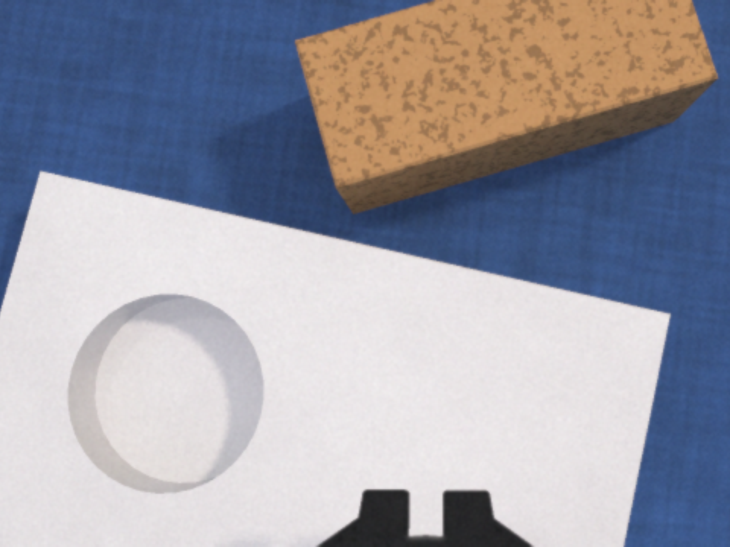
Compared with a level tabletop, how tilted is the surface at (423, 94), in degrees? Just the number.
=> 0
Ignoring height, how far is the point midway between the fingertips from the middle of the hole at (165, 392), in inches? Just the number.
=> 2.9
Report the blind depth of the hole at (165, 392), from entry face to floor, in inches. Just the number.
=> 0.6
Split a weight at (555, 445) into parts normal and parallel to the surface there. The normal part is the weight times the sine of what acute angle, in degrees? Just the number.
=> 90
